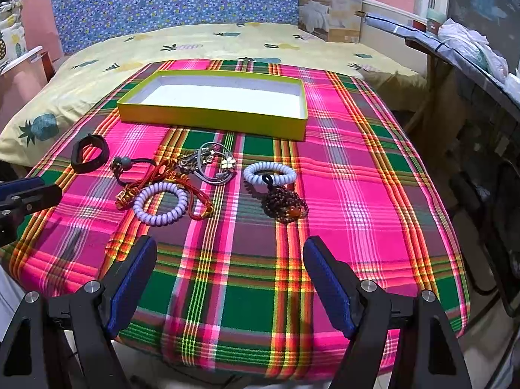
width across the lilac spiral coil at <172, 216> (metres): 0.05
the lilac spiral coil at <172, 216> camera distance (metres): 0.20
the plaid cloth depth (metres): 0.15
